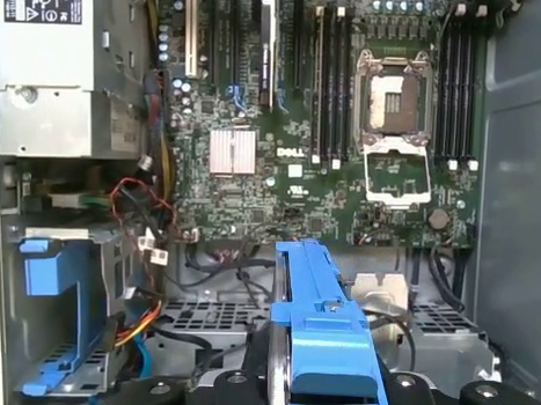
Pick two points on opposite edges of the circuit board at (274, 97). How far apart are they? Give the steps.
True size ≈ 26.8 cm
Edge pixels: (170, 100), (440, 93)
Size in the image = √((440 − 170)² + (100 − 93)²) = 270 px
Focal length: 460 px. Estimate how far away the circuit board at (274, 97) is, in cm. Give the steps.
Depth = focal length × true size ÷ size in the image = 460 × 26.8 ÷ 270 = 45.7 cm
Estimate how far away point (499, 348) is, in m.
0.409
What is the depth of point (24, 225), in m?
0.321
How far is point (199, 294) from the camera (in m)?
0.477
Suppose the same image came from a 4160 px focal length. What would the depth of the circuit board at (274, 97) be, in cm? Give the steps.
Depth = focal length × true size ÷ size in the image = 4160 × 26.8 ÷ 270 = 412.9 cm
